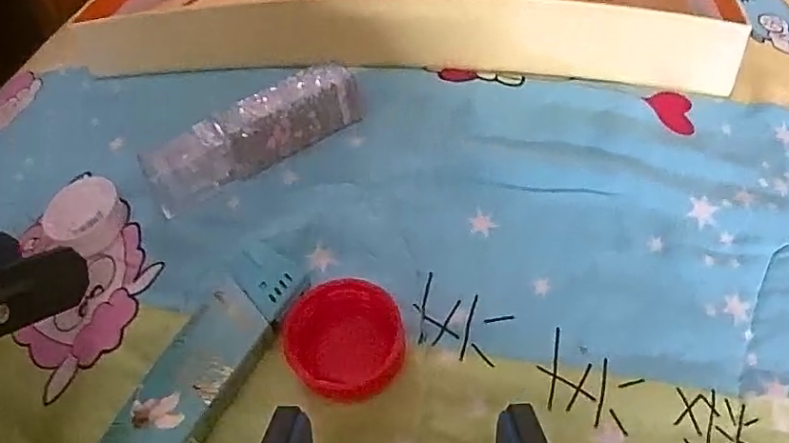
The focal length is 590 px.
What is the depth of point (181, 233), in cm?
18.5
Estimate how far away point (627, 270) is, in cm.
15.8
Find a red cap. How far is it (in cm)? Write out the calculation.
Position in the image: (343, 333)
Opposite edges: (285, 355), (402, 326)
Apparent size = √((402 - 285)² + (355 - 326)²) = 121 px
Physical size ≈ 3.1 cm
Distance = focal length × physical size / apparent size = 590 × 3.1 / 121 = 15.1 cm
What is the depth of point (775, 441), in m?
0.123
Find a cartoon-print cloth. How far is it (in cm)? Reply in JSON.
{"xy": [745, 312], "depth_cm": 14.6}
